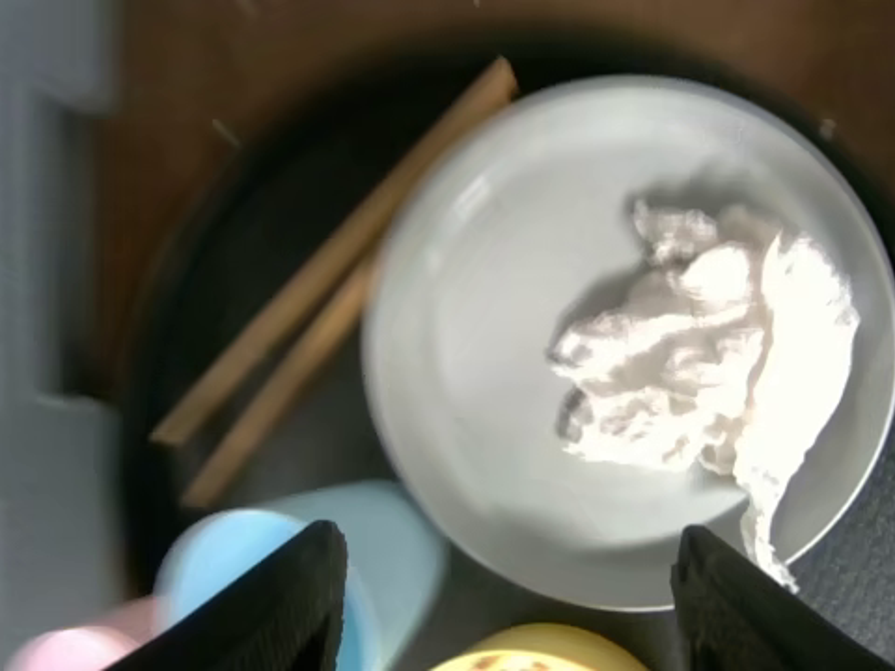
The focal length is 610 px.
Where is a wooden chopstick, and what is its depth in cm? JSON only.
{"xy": [487, 95], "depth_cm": 27.5}
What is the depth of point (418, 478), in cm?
26.9
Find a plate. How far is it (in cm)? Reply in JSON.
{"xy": [513, 250], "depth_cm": 27.0}
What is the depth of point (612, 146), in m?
0.241
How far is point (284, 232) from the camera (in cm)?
31.7
